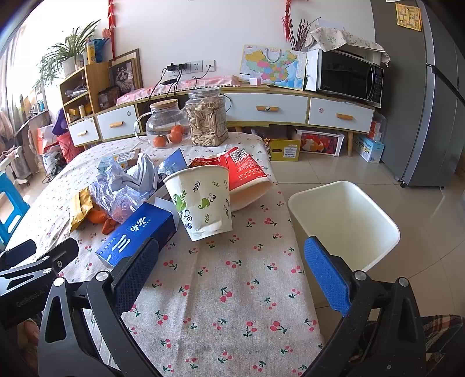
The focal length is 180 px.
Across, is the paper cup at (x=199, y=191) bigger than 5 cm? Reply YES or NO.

YES.

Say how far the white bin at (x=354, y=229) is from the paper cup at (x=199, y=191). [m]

0.446 m.

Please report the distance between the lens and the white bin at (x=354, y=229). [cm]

40.9 cm.

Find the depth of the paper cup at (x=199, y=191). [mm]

201 mm.

